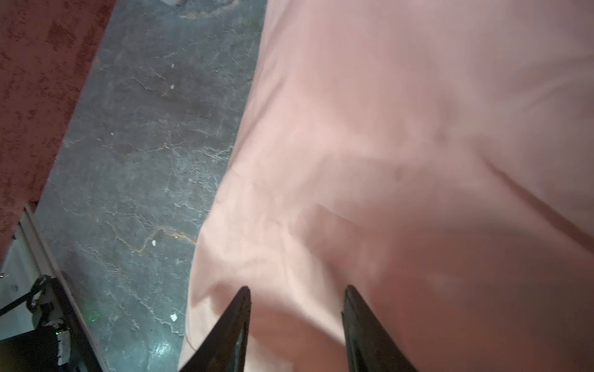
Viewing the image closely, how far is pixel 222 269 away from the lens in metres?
0.152

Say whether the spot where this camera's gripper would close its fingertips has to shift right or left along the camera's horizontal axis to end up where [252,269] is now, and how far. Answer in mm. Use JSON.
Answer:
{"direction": "left", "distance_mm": 27}

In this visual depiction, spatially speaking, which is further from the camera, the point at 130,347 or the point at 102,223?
the point at 102,223

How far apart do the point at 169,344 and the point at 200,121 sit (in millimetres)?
222

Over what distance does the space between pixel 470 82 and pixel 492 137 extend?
0.091 feet

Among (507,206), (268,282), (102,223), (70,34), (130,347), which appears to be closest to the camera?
(507,206)

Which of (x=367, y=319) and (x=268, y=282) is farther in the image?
(x=268, y=282)

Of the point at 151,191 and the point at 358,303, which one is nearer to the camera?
the point at 358,303

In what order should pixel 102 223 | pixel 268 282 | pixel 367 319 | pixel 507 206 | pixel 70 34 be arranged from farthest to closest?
pixel 70 34 → pixel 102 223 → pixel 268 282 → pixel 507 206 → pixel 367 319

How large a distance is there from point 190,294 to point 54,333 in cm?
27.2

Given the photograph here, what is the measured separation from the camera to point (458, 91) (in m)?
0.107

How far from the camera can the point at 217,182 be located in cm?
21.4

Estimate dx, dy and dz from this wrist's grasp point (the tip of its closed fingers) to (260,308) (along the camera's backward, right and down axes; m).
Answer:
(-0.044, -0.020, 0.029)

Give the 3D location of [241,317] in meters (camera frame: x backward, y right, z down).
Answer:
(-0.079, -0.019, 0.048)

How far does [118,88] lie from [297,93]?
0.361 meters

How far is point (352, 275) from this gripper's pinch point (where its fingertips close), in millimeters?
43

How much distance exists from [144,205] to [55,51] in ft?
1.207

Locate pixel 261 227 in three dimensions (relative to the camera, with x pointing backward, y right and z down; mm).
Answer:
(-144, -22, 30)

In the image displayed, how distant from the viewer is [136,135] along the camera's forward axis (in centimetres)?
29.0

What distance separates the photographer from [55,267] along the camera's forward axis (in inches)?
13.20

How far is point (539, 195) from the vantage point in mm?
94

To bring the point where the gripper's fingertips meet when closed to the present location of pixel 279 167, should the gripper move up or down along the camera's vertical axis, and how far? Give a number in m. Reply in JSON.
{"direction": "up", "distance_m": 0.058}

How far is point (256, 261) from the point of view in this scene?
0.474 feet

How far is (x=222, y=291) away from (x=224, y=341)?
0.302ft

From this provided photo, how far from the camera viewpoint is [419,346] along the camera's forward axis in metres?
0.102

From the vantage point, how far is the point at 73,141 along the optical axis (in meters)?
0.371

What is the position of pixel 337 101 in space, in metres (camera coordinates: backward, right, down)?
(-0.117, 0.025, -0.041)
